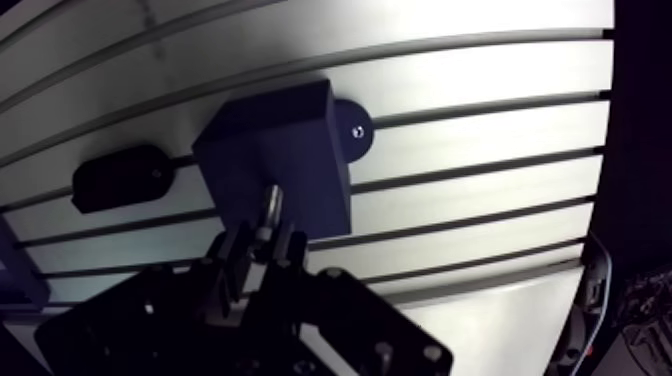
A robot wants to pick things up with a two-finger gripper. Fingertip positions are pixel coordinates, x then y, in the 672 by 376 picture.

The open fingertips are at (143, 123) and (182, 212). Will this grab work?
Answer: No

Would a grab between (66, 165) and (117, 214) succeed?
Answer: Yes

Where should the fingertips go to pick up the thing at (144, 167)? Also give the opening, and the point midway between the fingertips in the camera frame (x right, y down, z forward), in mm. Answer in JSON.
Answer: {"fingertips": [[95, 144], [128, 213]], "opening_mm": 68, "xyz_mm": [-184, -15, 282]}

